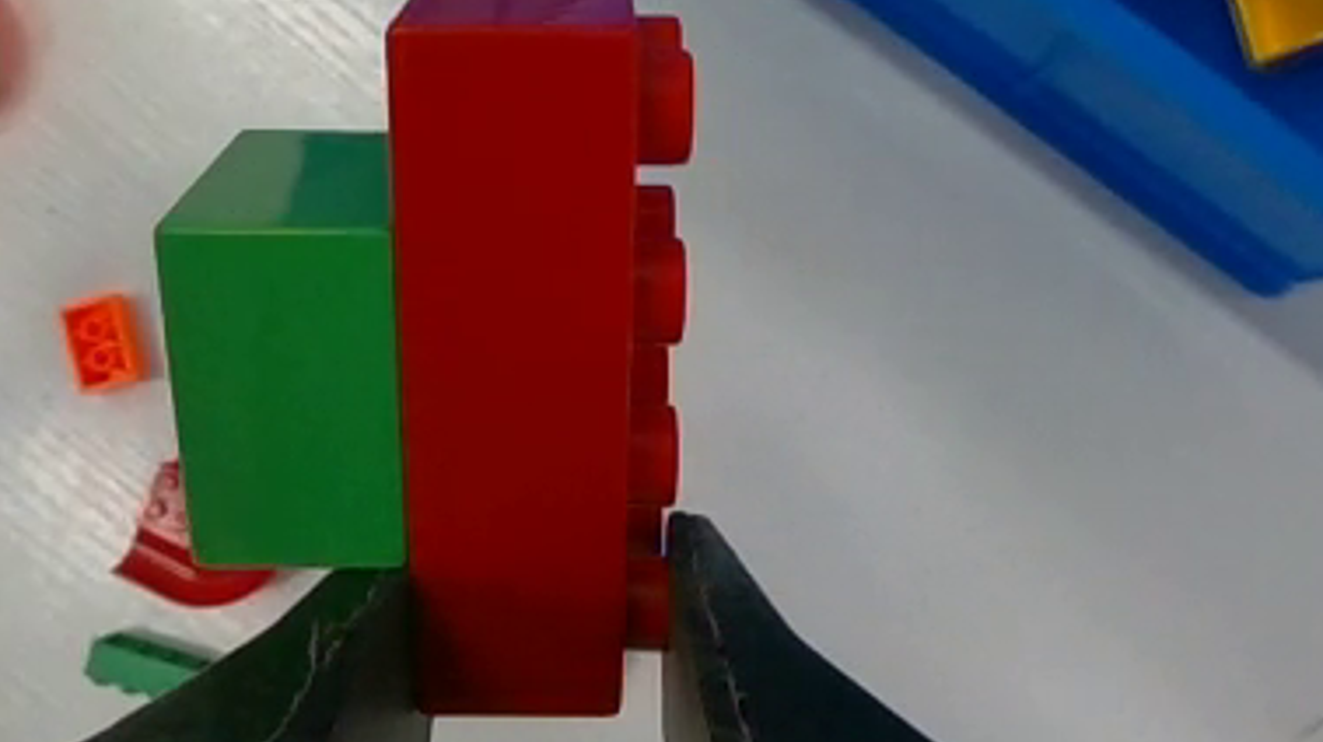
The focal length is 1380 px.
Does moving the green brick at (288, 351) a short way to the right in the image take it farther from the red brick at (523, 351)?
no
From this camera angle, which side of the green brick at (288, 351) should you avoid searching to find the red brick at (523, 351): left or right?
left
